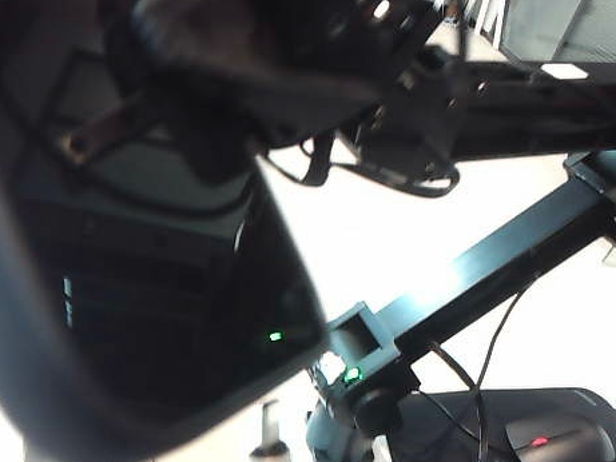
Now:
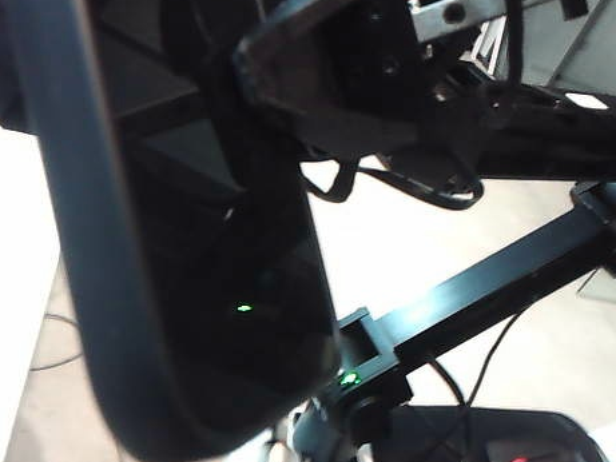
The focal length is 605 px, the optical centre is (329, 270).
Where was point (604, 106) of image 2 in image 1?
[584, 74]
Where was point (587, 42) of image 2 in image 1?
[591, 5]
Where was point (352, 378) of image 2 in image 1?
[354, 373]
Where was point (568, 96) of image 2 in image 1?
[544, 68]
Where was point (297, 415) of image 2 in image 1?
[307, 414]
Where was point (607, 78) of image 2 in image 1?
out of view
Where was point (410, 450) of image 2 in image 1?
[428, 438]
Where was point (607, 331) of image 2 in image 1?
out of view
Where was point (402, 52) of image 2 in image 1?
moved
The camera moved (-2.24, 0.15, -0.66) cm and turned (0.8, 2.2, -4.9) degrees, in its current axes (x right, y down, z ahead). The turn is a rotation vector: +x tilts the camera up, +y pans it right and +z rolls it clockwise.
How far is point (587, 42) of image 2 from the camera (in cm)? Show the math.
In image 1: (591, 5)
Lens distortion: small
Without the rotation = (591, 5) rotated by (-0.8, -2.2, 4.9) degrees = (583, 41)
Parallax in x = 583 - 587 = -4 px, too small to triangulate
Depth: about 372.8 cm
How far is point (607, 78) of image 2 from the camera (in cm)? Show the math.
In image 1: out of view, so can't triangulate
Depth: about 365.9 cm
